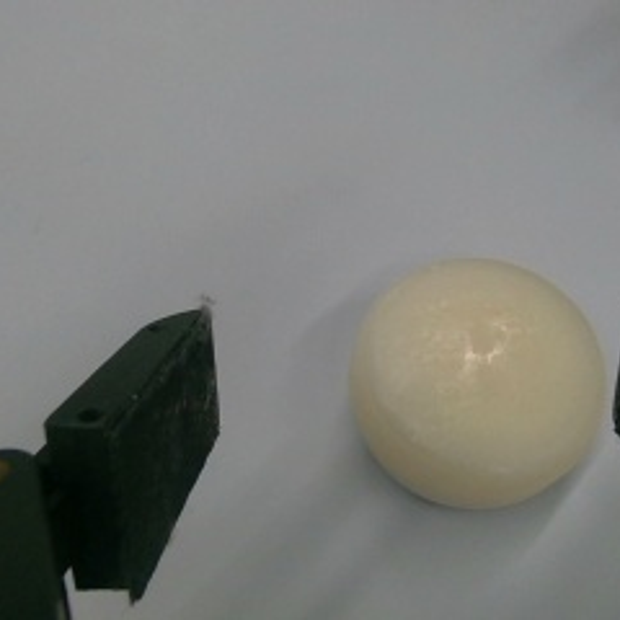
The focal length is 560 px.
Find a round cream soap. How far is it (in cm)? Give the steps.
Location: (479, 388)
Edges: (350, 383), (603, 383)
Apparent span = 603 - 350 = 253 px
True span ~ 6.6 cm
Depth = focal length * true span / apparent span = 560 * 6.6 / 253 = 14.6 cm
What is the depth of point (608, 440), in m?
0.167
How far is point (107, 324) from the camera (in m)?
0.186
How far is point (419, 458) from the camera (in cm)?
13.4
